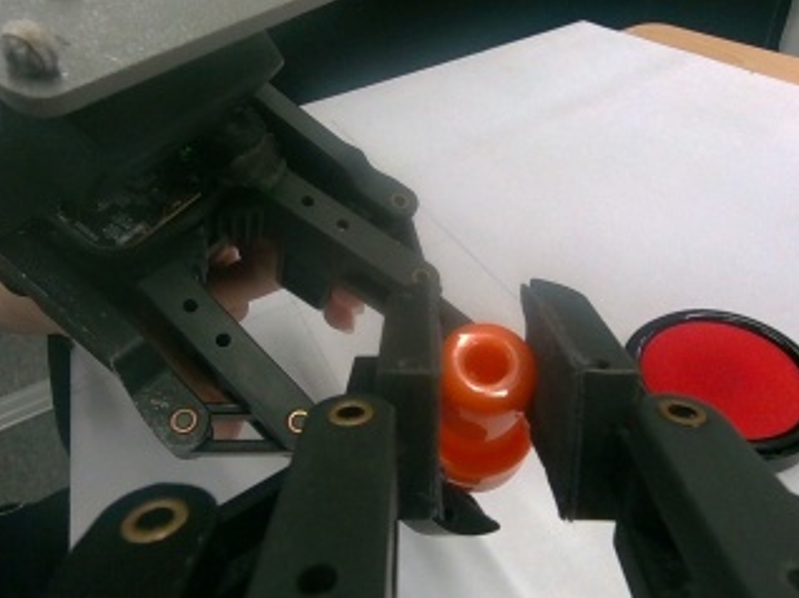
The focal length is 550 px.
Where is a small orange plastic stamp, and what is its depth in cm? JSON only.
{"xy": [488, 360], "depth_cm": 9.4}
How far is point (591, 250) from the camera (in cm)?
27.9
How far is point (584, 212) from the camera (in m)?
0.305
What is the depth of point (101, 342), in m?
0.101
